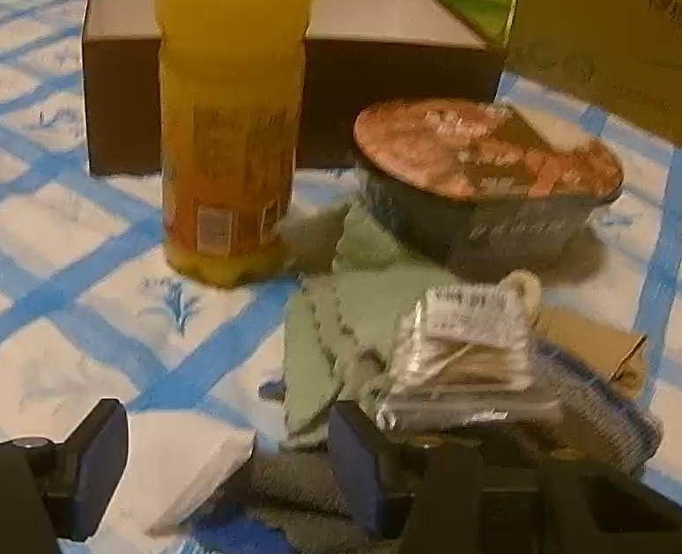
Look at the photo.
Operator: please estimate depth for the orange juice bottle at column 229, row 66
A) 33.2 cm B) 66.9 cm
Robot: A)
Operator: Now find how far the open brown box at column 387, row 72 is from the orange juice bottle at column 229, row 66.
A) 10.4 cm B) 19.7 cm C) 37.3 cm D) 70.6 cm
Robot: B)
Operator: What distance is point column 449, row 469 from the camera at?
A) 4.5 cm B) 9.5 cm
Robot: B)
Operator: When you look at this picture and think about how far things are from the camera, which would you say is nearer, point column 323, row 297 or the open brown box at column 387, row 72?
A) the open brown box at column 387, row 72 B) point column 323, row 297
Robot: B)
